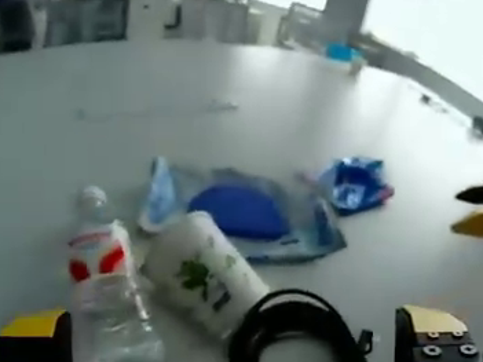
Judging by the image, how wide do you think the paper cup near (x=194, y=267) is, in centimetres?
8.7 centimetres.
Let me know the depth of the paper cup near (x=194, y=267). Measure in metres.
0.198 metres.
